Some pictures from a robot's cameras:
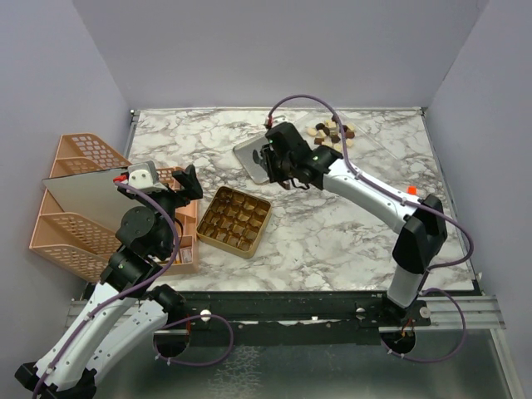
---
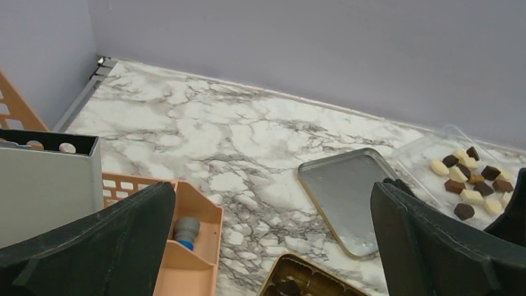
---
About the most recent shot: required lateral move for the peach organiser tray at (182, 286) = left
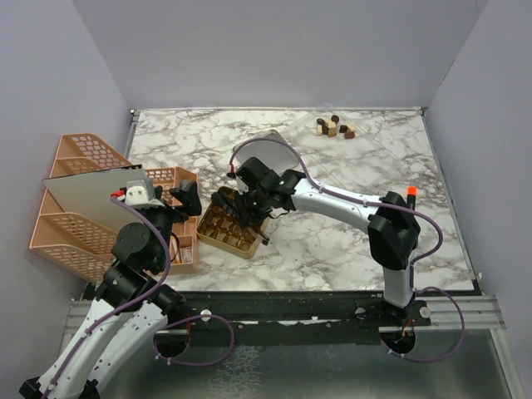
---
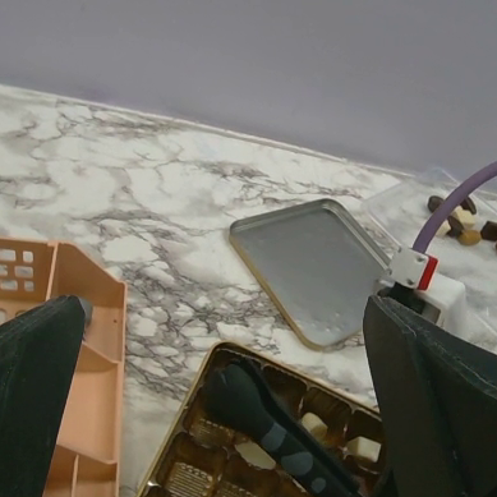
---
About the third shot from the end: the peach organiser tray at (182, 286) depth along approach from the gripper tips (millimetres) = 56
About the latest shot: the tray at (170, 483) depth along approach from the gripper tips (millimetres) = 26
